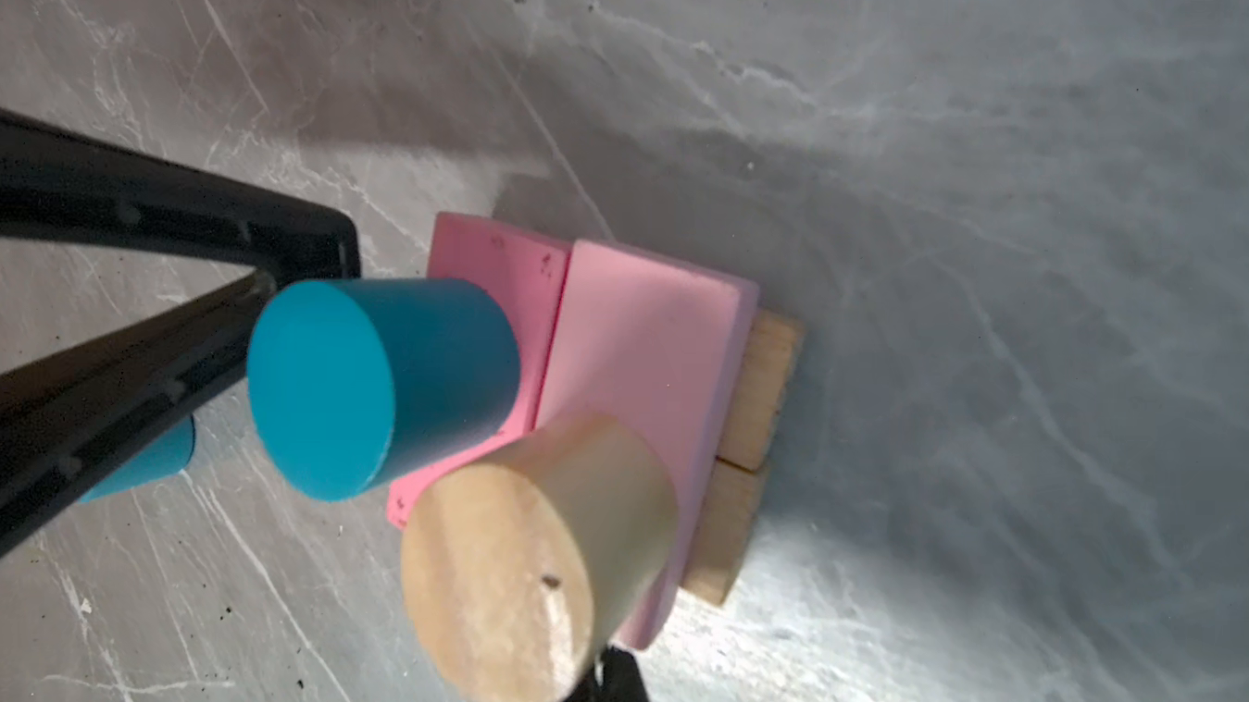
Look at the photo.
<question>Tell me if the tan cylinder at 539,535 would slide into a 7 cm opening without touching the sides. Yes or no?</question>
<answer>Yes.</answer>
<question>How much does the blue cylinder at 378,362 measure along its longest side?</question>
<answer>4.1 cm.</answer>
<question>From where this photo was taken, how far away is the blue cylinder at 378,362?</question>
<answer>8.5 cm.</answer>
